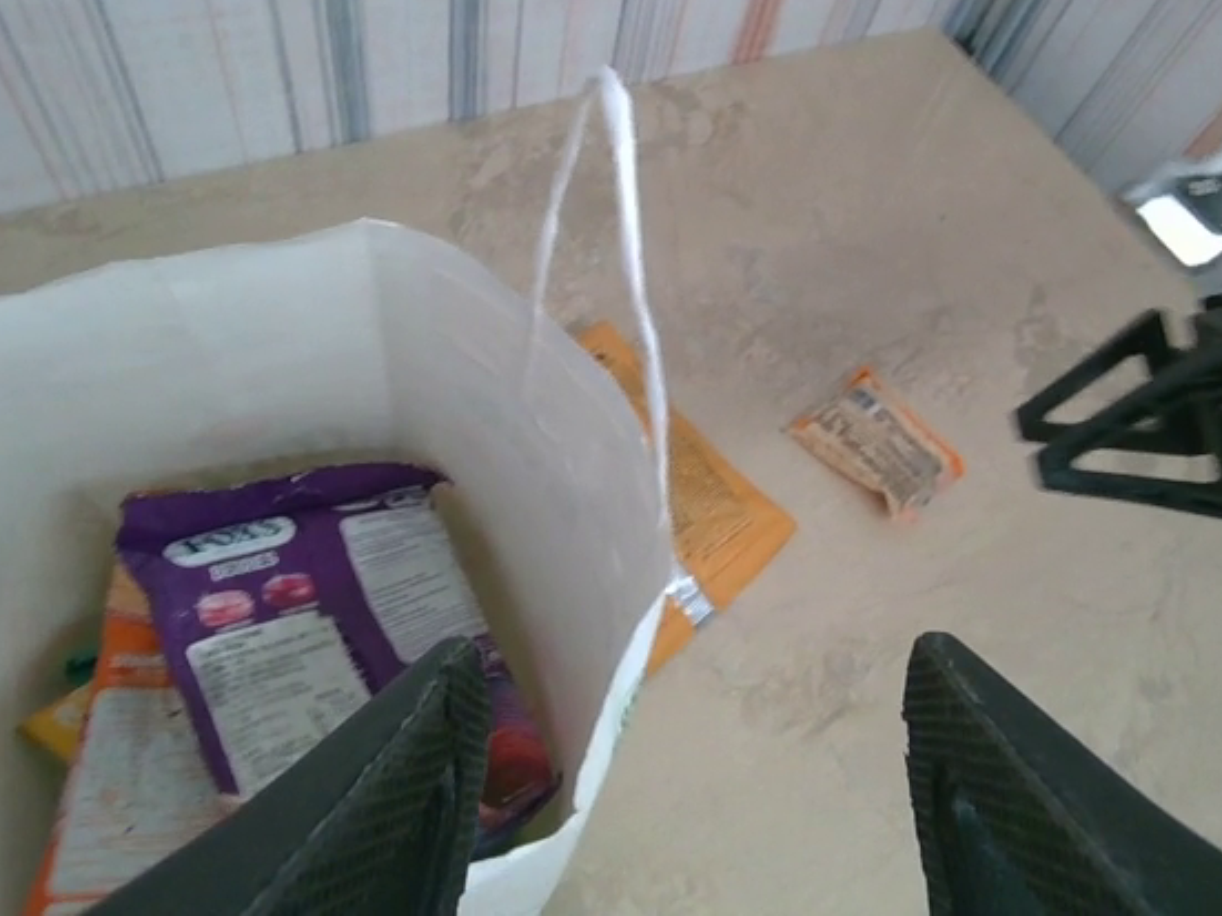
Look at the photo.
**Question:** Moving straight at a fixed speed, which of the small packet located at (866,433) or the purple packet located at (300,588) would take the camera fewer seconds to touch?
(A) the purple packet (B) the small packet
**Answer:** A

**Question:** In an unmirrored copy of the camera image, which side of the purple packet located at (300,588) would the small packet located at (866,433) appear on: right or left?
(A) right (B) left
**Answer:** A

**Question:** If the image were mirrored left-to-right, which side would the purple packet located at (300,588) be on relative to the small packet located at (866,433), right or left?
(A) right (B) left
**Answer:** A

**Question:** Compared with the small packet located at (866,433), does the purple packet located at (300,588) have more room between it and the photo's top edge?
(A) yes (B) no
**Answer:** A

